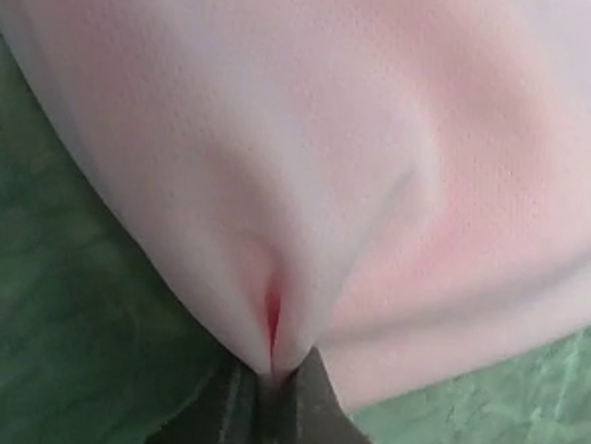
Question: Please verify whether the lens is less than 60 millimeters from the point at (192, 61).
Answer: no

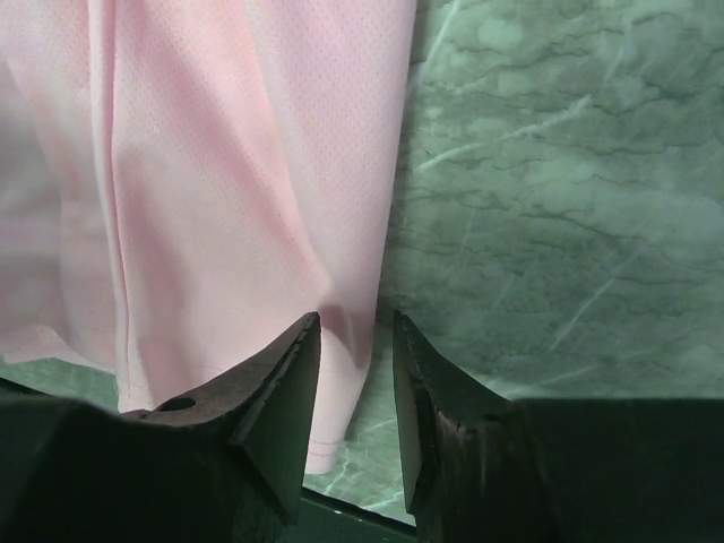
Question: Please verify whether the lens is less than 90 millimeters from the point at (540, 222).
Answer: no

